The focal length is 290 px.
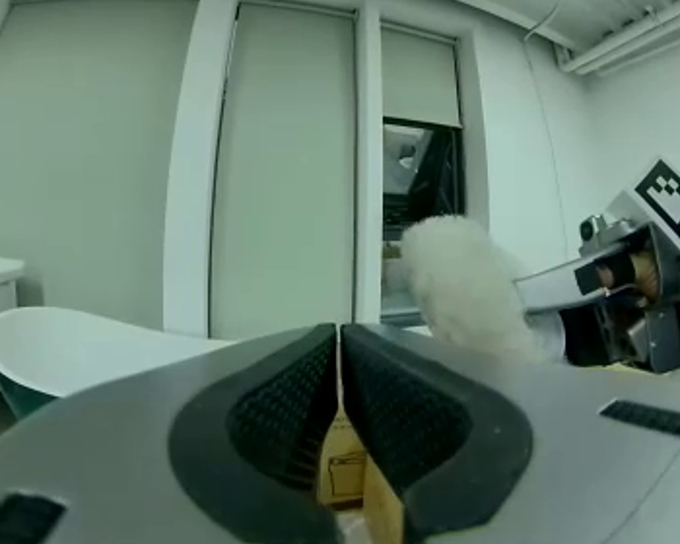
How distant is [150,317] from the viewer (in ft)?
4.675

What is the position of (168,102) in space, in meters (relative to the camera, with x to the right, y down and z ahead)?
(-0.947, -0.865, 1.252)

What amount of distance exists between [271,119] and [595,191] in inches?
107.13

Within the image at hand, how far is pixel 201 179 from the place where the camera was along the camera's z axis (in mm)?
1269

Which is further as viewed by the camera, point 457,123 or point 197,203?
point 457,123

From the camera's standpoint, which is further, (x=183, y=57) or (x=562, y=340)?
(x=183, y=57)

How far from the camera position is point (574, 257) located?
2013mm

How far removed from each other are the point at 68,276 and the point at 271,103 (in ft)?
4.825

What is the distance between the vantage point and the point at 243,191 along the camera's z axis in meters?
1.452

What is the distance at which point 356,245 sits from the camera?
1.597 metres

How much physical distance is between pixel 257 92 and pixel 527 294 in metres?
1.660

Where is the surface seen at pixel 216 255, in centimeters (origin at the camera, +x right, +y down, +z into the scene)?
(-63.6, -6.5, 146.7)

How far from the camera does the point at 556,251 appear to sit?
1.942 meters

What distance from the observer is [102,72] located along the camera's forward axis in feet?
3.603

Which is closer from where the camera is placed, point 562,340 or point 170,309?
point 562,340

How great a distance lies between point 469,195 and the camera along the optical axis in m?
1.849

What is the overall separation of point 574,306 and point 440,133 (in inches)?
77.94
